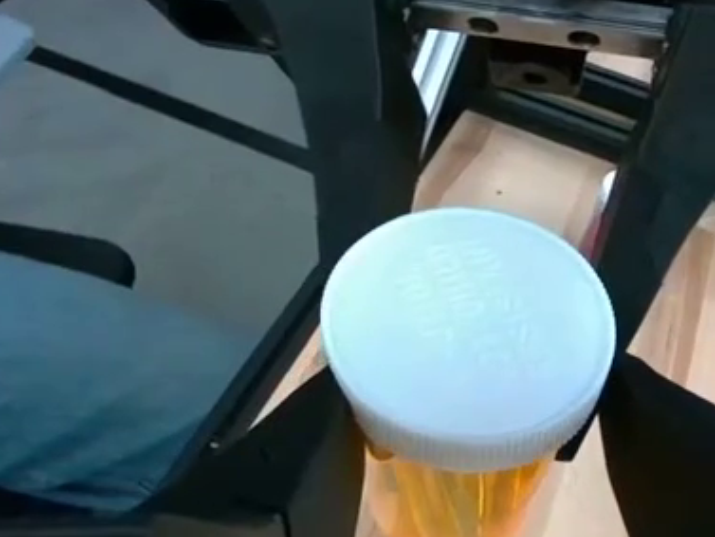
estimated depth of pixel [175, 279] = 4.3 feet.
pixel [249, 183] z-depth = 4.9 feet.
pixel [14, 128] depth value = 5.2 feet.
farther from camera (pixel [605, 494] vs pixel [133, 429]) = Pixel [133, 429].
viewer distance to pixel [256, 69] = 5.7 feet.
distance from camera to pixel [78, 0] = 6.3 feet.
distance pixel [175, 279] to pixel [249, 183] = 1.0 feet.
